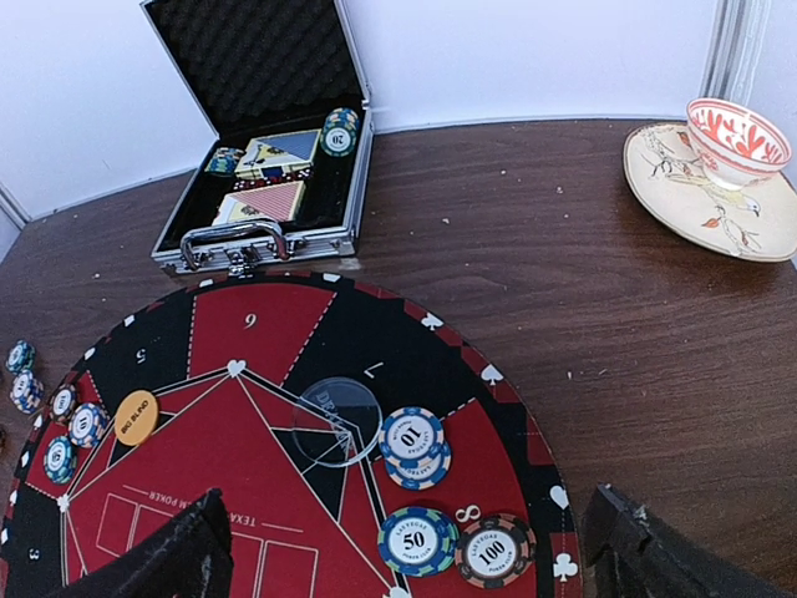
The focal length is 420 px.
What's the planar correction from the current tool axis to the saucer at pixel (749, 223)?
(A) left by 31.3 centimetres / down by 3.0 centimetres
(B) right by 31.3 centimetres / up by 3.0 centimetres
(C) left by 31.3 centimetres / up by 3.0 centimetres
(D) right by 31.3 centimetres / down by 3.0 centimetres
B

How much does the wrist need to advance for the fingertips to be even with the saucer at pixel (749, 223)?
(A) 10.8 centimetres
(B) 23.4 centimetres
B

